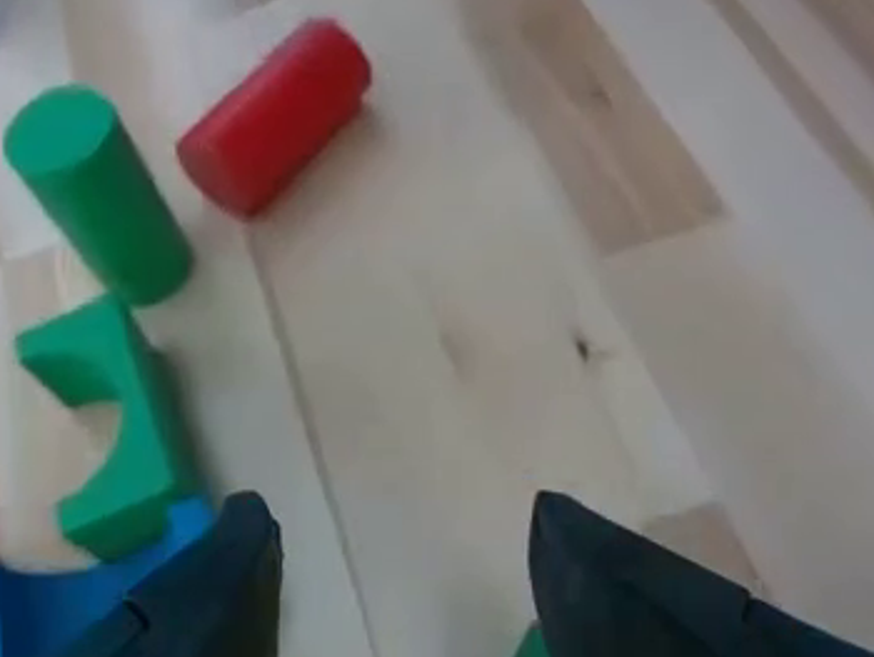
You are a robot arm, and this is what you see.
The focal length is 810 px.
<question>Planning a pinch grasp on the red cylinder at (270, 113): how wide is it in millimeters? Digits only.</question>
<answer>31</answer>
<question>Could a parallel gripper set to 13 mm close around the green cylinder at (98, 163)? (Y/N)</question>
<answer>N</answer>
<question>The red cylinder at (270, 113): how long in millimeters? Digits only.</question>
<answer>66</answer>
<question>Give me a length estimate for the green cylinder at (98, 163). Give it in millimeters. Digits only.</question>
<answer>64</answer>
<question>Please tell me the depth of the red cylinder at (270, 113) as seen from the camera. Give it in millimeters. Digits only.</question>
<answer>240</answer>
